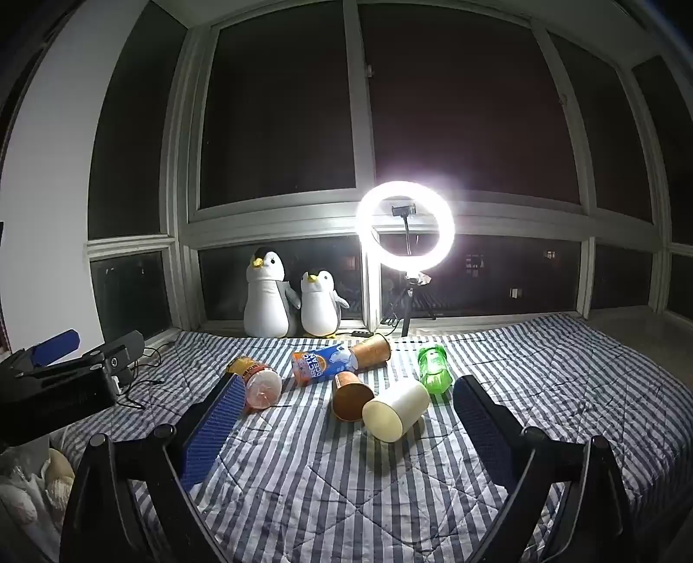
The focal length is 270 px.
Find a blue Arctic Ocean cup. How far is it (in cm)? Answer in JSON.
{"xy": [320, 364], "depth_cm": 56.0}
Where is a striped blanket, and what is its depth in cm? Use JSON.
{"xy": [346, 476], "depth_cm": 30.6}
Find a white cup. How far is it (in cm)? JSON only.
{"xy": [396, 409], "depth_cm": 35.6}
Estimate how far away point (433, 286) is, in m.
0.901
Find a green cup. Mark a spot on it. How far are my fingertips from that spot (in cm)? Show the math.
Where the fingertips would meet: pixel (350, 374), depth: about 12.9 cm
Green cup: pixel (433, 368), depth: about 48.6 cm
Forward = object depth - fingertip depth = 48.6 - 12.9 = 35.7 cm
Right of the fingertips: about 16.3 cm
Down from the fingertips: about 9.5 cm
Distance = sqrt(forward^2 + right^2 + down^2) = sqrt(35.7^2 + 16.3^2 + 9.5^2) = 40.4 cm
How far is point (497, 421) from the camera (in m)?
0.075
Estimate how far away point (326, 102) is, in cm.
74.5
